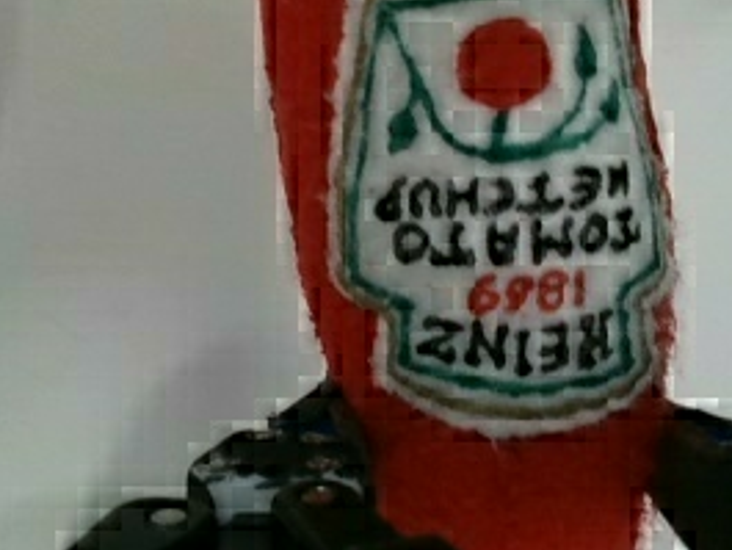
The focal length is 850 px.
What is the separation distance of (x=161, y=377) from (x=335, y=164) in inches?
6.41

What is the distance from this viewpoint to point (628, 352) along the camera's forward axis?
0.456 ft

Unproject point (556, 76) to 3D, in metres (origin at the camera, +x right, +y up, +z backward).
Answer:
(0.029, 0.030, -0.130)

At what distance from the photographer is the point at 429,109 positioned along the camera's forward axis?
129 millimetres

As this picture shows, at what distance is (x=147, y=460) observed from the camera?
273 millimetres

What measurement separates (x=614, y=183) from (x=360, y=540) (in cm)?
6.9

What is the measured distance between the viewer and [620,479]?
0.466ft

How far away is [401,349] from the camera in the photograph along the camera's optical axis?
0.442ft

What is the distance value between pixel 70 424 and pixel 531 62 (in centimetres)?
20.4

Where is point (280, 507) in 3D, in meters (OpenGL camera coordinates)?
(-0.011, -0.029, -0.108)

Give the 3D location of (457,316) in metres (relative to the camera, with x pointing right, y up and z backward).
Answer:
(0.014, -0.006, -0.134)

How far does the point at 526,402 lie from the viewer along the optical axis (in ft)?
0.449

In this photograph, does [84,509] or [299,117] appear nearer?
[299,117]

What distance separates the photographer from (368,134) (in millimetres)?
131

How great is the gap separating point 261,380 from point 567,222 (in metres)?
0.161

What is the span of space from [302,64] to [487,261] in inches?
1.65

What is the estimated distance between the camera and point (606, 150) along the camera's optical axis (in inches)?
5.25

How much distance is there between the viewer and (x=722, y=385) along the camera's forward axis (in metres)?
0.284

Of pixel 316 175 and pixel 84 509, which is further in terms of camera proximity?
pixel 84 509

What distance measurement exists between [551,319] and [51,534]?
7.93 inches

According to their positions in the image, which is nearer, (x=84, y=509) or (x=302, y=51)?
(x=302, y=51)
